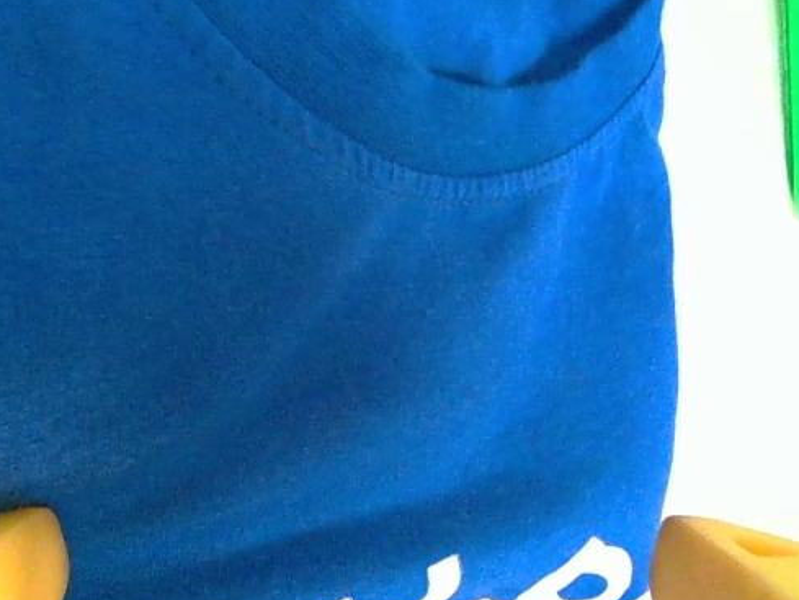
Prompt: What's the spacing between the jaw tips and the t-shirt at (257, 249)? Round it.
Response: The t-shirt at (257, 249) is 2 in away.

